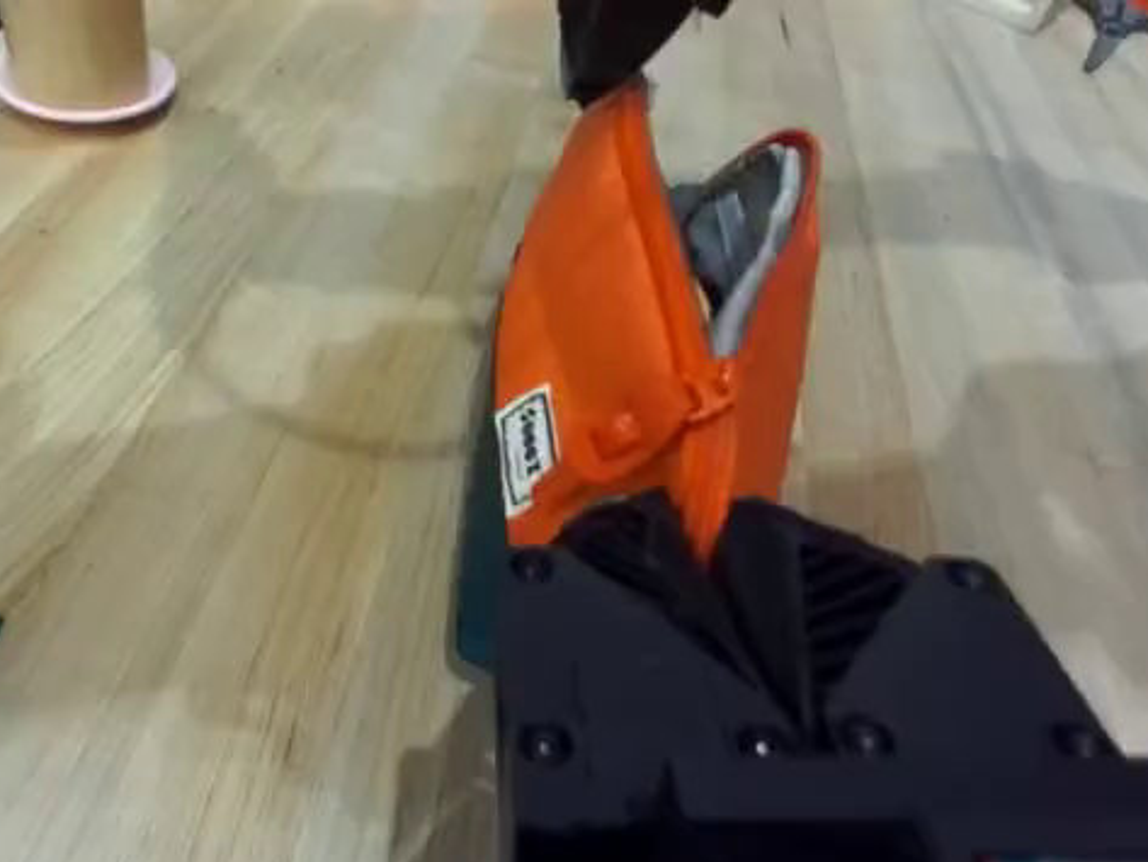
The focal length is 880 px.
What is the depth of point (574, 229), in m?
0.231
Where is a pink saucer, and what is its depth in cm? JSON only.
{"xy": [163, 74], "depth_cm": 41.7}
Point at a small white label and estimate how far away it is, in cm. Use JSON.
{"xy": [525, 421], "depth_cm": 22.5}
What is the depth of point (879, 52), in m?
0.600
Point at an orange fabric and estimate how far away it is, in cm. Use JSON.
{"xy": [671, 421], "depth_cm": 19.4}
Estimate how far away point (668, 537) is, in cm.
17.6
